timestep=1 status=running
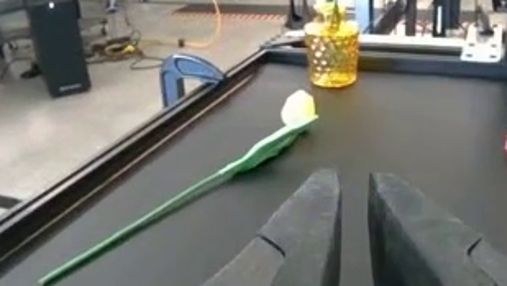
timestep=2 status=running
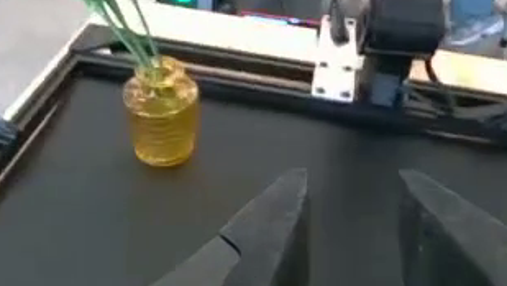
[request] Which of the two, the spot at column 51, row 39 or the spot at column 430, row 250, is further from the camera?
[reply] the spot at column 51, row 39
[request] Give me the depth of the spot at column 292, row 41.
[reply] ~0.73 meters
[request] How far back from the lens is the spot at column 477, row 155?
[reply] ~0.59 meters
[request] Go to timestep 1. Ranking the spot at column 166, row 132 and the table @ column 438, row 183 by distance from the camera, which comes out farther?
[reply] the spot at column 166, row 132
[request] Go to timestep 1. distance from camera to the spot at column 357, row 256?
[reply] ~0.37 meters
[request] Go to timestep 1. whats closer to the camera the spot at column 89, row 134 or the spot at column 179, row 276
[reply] the spot at column 179, row 276
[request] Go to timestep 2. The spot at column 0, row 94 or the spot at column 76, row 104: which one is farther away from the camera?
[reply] the spot at column 0, row 94
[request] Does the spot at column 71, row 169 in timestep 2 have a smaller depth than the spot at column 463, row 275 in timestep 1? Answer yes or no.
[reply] no
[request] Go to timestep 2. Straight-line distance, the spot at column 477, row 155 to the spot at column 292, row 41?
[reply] ~0.29 meters
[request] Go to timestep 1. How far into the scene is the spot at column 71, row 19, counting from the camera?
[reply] ~3.25 meters
